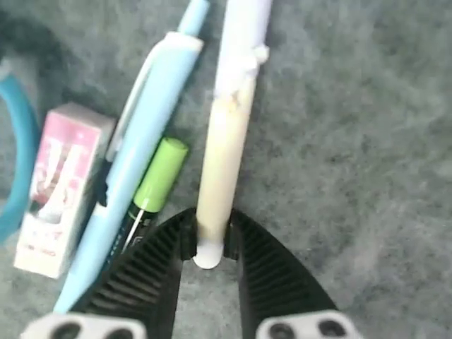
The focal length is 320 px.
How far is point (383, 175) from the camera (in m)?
0.111
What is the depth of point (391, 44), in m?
0.097
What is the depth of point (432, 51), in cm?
9.7
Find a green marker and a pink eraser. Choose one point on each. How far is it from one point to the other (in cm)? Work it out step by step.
Green marker: pixel (152, 183), depth ≈ 10.3 cm
Pink eraser: pixel (53, 191), depth ≈ 9.9 cm
Offset across the image ≈ 3.0 cm
Depth offset = 10.3 - 9.9 = 0.4 cm
Total distance = √(offset across the image² + depth offset²) = √(3.0² + 0.4²) = 3.0 cm
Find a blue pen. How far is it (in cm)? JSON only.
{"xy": [135, 141], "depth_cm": 10.1}
